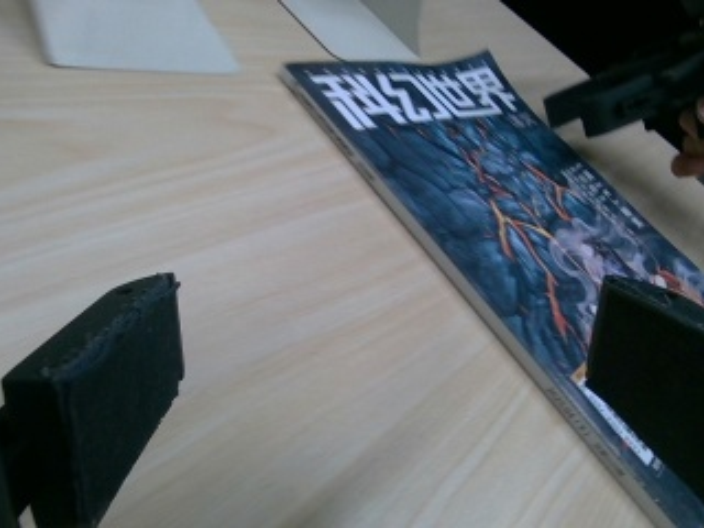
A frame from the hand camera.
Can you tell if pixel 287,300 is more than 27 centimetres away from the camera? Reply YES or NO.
NO.

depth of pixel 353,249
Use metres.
0.194 metres.

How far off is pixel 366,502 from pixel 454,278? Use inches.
4.0 inches.

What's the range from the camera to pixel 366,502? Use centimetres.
13.4 centimetres.

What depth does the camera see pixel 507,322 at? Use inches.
7.6 inches.

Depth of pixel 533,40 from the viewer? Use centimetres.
50.9 centimetres.

